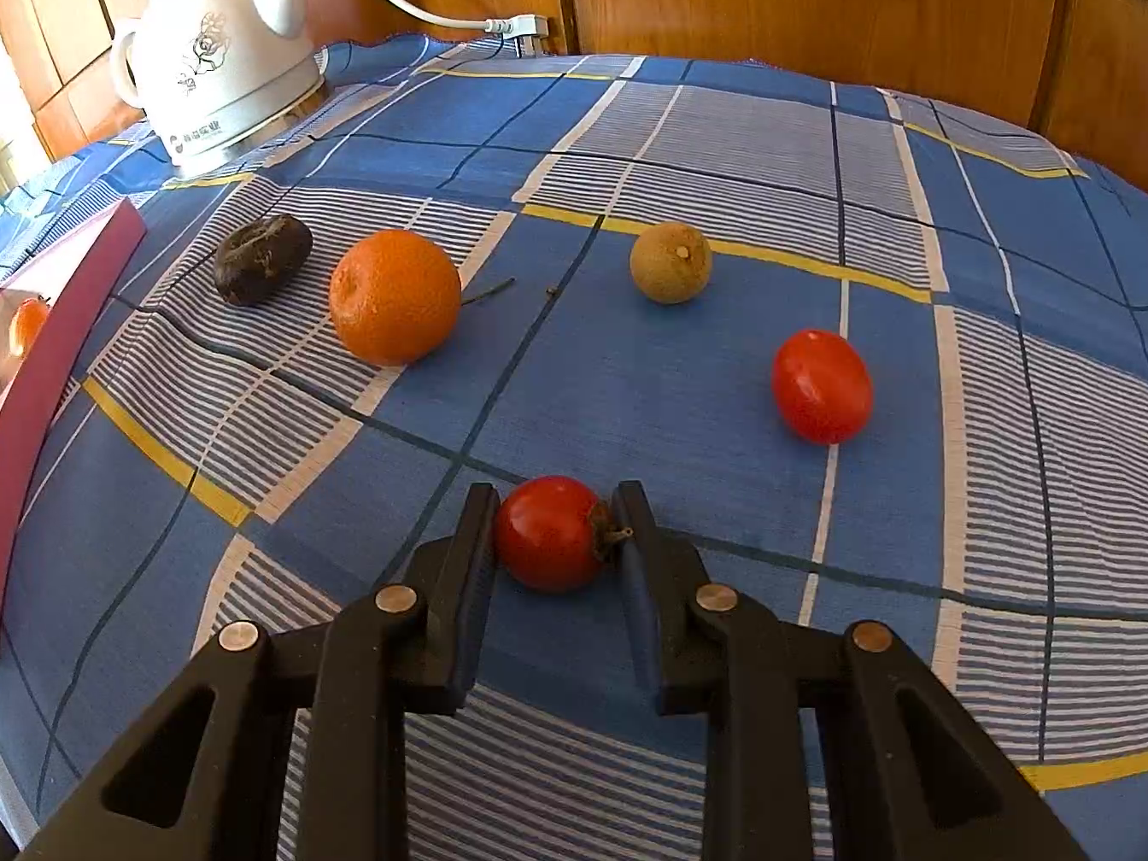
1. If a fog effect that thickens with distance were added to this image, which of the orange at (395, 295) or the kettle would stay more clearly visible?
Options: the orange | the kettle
the orange
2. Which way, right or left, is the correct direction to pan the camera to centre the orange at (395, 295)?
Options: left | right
left
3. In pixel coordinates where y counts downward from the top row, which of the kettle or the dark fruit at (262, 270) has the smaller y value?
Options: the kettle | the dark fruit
the kettle
